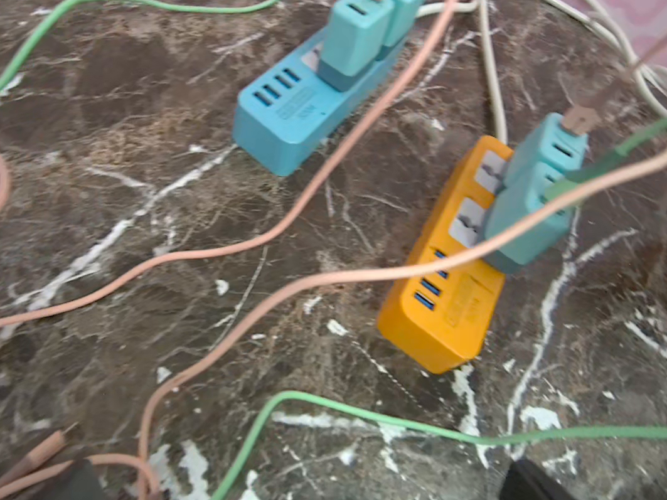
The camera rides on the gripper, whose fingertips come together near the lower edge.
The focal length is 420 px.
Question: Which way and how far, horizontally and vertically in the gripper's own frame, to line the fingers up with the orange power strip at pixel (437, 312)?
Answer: It's 7.3 cm right and 4.6 cm down.

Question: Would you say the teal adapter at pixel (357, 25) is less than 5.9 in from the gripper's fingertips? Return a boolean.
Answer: False

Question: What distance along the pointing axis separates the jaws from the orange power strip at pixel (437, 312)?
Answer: Something like 12.3 cm.

